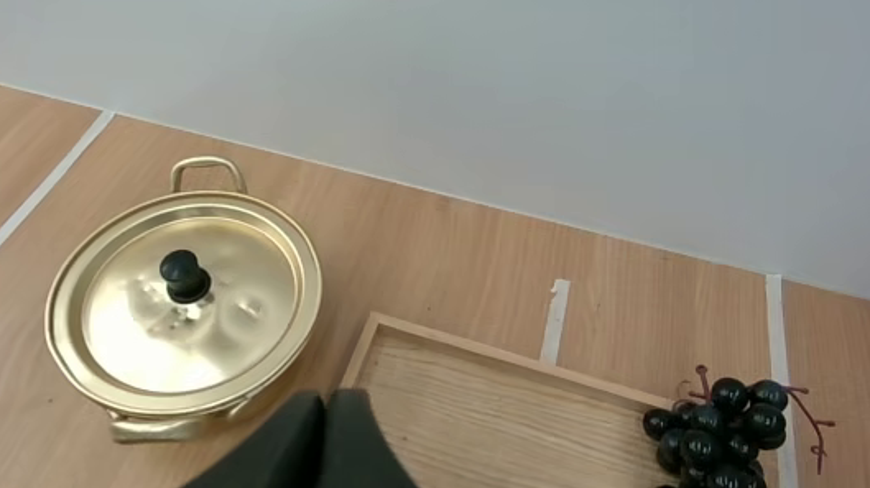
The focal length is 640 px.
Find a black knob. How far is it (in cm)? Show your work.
Pixel: (186, 278)
Endpoints: (176, 252), (195, 301)
Apparent span = √((195 − 176)² + (301 − 252)²) = 53 px
True span ≈ 3.3 cm
Depth = focal length × true span ÷ apparent span = 640 × 3.3 ÷ 53 = 39.8 cm
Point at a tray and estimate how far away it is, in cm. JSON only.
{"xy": [533, 451], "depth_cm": 40.9}
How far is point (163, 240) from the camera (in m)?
0.432
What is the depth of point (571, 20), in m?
0.399
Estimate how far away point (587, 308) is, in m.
0.488
